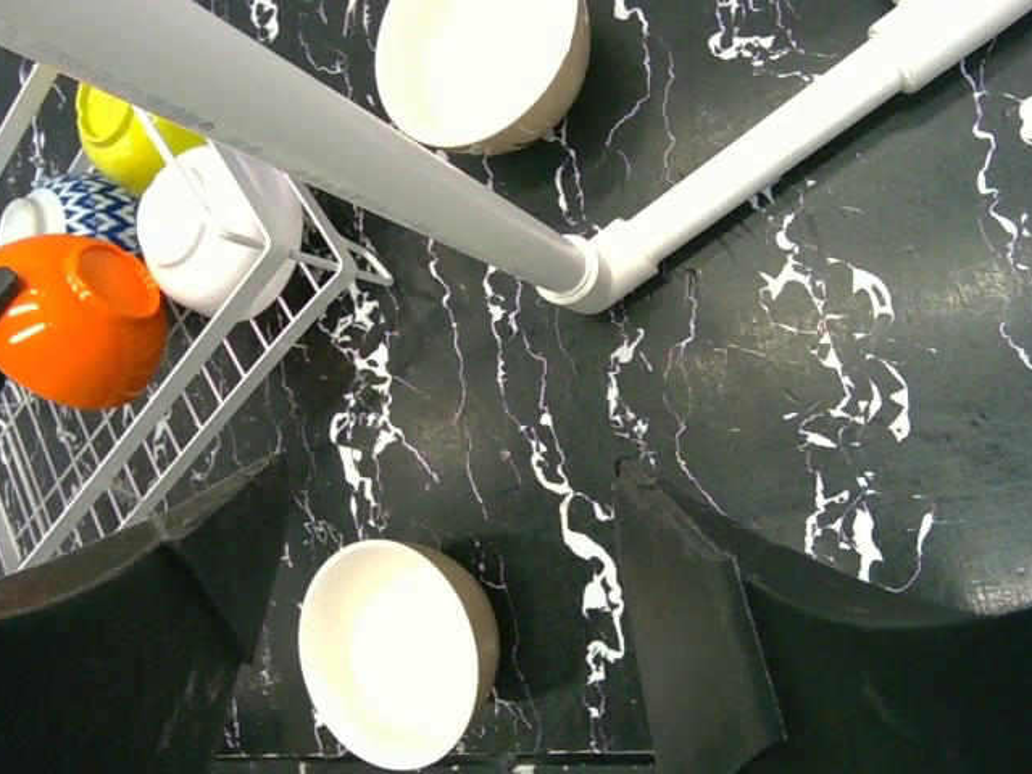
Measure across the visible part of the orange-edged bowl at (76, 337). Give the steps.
Real size ≈ 10.1 cm
Edges: (59, 234), (85, 408)
Apparent size = √((85 − 59)² + (408 − 234)²) = 176 px
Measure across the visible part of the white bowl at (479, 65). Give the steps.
Real size ≈ 11.2 cm
Edges: (376, 76), (584, 76)
Apparent size = 584 − 376 = 208 px
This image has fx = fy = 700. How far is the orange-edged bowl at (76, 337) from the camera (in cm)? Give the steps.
Distance = focal length × real size / apparent size = 700 × 10.1 / 176 = 40.2 cm
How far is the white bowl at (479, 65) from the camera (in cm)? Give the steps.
Distance = focal length × real size / apparent size = 700 × 11.2 / 208 = 37.7 cm
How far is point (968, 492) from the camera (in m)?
0.288
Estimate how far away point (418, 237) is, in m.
0.435
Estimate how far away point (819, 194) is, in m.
0.322
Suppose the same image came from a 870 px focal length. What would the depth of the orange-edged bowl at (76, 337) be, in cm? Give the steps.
Distance = focal length × real size / apparent size = 870 × 10.1 / 176 = 49.9 cm
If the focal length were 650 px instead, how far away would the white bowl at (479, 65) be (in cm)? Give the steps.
Distance = focal length × real size / apparent size = 650 × 11.2 / 208 = 35.0 cm
